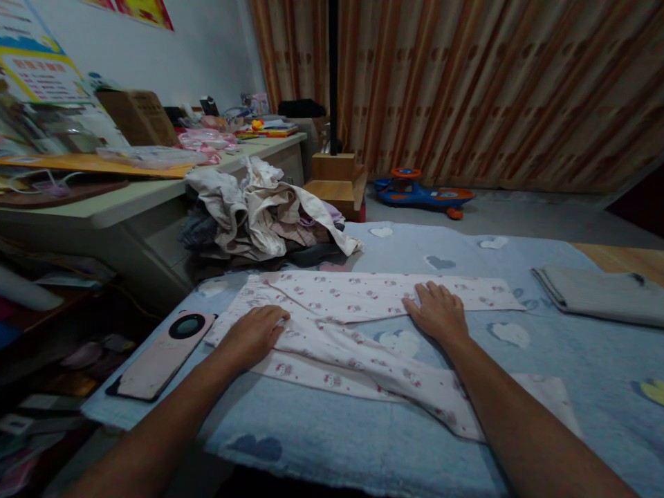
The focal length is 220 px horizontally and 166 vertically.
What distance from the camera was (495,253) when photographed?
1.973ft

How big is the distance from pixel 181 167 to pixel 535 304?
87.9 centimetres

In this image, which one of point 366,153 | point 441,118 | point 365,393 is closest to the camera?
point 365,393

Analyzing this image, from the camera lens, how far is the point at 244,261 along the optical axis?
1.709ft

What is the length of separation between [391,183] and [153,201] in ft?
5.932

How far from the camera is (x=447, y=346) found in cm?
34.6

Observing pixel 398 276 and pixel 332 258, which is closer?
pixel 398 276

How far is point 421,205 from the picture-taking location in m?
1.861

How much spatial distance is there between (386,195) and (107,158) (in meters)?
1.817

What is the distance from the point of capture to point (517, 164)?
1805 millimetres

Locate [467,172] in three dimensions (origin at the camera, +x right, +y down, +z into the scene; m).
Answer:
(1.210, -0.915, 1.908)

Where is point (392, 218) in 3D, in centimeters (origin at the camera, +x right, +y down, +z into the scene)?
(46.7, -32.2, 165.9)

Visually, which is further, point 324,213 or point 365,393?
point 324,213

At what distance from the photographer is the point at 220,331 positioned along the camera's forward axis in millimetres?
376

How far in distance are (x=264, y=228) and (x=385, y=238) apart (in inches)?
14.57

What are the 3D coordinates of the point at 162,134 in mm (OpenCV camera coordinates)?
(-470, -422, 578)

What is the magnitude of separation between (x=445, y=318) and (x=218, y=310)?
433mm

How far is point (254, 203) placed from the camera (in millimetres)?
458

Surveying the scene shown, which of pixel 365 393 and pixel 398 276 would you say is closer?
pixel 365 393

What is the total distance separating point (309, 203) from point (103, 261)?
0.551 metres

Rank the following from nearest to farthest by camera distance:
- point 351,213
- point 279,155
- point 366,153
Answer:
point 351,213
point 279,155
point 366,153

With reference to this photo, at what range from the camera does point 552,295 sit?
444 mm

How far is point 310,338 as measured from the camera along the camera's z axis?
37.8 cm
